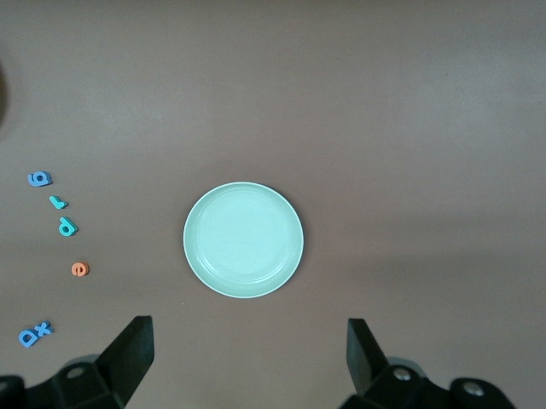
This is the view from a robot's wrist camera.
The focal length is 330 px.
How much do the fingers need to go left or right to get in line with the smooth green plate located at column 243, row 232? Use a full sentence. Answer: The arm's lateral step to align the jaws with the smooth green plate is 3.9 centimeters to the left.
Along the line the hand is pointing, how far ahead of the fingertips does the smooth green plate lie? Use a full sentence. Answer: To be level with the smooth green plate, the gripper must still advance 39.8 centimeters.
